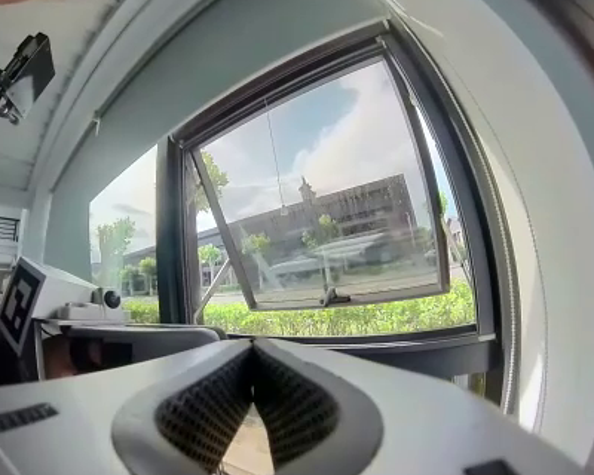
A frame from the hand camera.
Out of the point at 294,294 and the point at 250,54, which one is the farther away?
point at 294,294
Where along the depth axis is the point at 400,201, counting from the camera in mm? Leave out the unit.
729
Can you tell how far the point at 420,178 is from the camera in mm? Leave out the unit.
675
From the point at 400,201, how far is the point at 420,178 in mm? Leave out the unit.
97
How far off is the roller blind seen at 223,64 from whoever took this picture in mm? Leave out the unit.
688
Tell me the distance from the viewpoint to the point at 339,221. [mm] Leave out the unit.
809
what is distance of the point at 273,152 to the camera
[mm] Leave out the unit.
809
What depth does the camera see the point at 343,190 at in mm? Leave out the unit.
780
